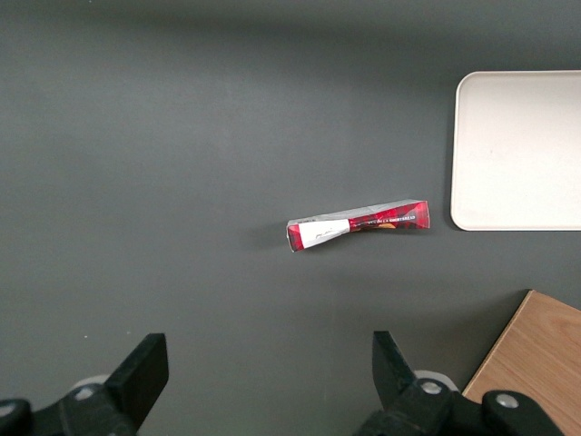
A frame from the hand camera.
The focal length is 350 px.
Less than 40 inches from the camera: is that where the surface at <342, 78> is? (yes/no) yes
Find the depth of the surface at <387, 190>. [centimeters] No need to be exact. 62 centimeters
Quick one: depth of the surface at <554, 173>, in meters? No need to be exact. 0.60 meters
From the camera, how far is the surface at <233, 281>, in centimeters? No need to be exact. 65 centimeters
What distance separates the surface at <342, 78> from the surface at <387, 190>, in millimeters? 206 millimeters
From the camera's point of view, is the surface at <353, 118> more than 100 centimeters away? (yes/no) no
